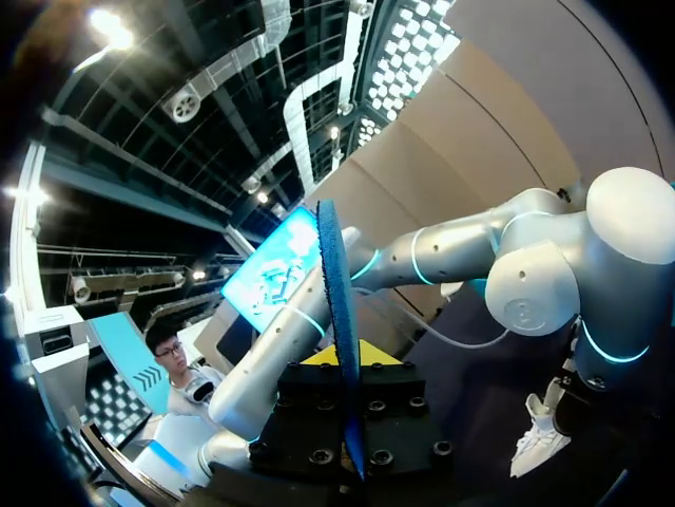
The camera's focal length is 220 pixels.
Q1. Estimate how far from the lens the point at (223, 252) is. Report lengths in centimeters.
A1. Roughly 621 cm.

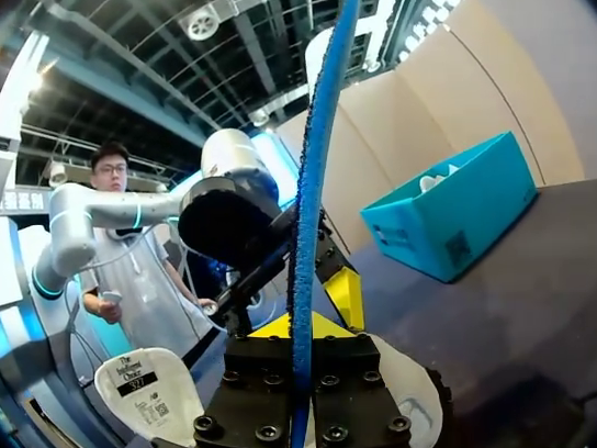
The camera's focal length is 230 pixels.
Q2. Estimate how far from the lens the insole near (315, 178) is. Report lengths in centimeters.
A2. Roughly 7 cm.

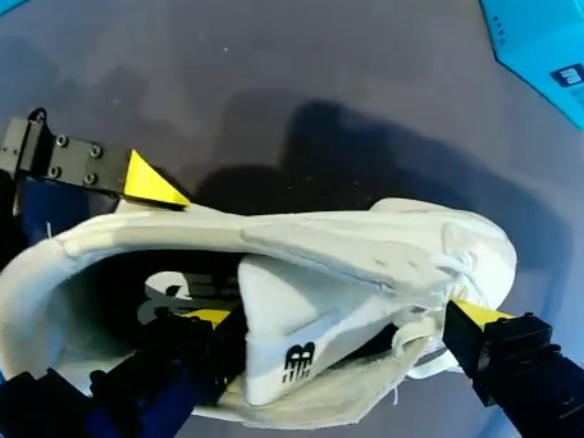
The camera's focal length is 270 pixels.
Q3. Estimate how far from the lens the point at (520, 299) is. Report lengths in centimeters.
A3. Roughly 23 cm.

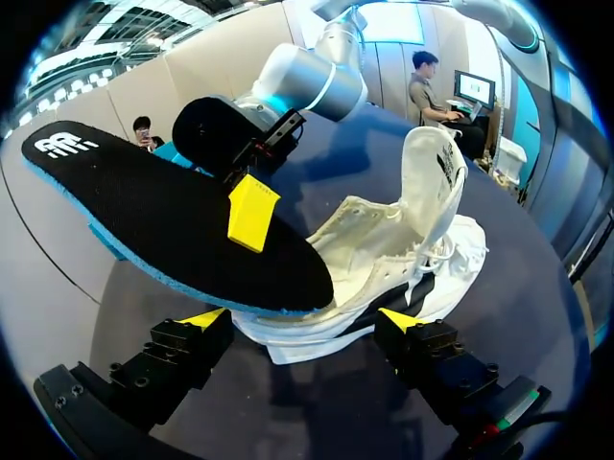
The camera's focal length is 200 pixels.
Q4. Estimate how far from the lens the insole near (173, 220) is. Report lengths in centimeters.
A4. Roughly 7 cm.

